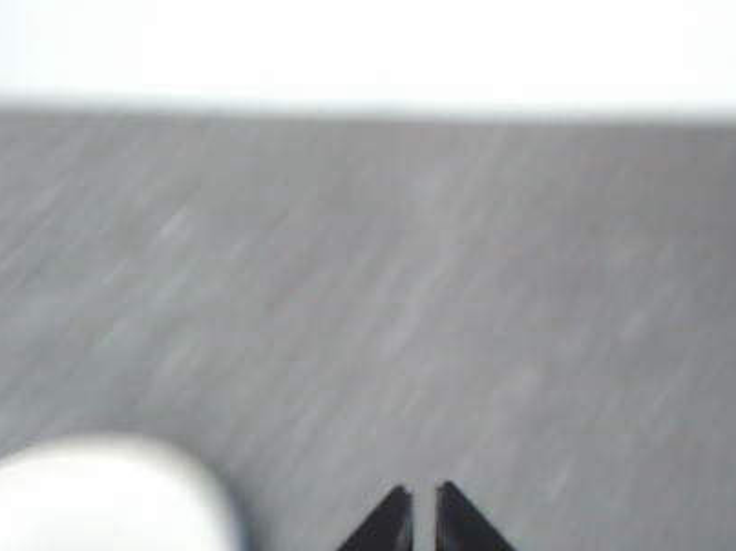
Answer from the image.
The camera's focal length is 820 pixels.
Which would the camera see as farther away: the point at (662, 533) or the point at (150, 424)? point at (150, 424)
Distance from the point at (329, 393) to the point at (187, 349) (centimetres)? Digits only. 12.3
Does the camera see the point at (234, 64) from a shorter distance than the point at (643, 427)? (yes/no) No
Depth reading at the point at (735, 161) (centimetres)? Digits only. 67.2
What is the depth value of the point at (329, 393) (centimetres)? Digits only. 54.7
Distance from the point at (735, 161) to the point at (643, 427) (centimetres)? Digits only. 30.2
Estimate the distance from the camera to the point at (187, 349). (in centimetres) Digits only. 60.6
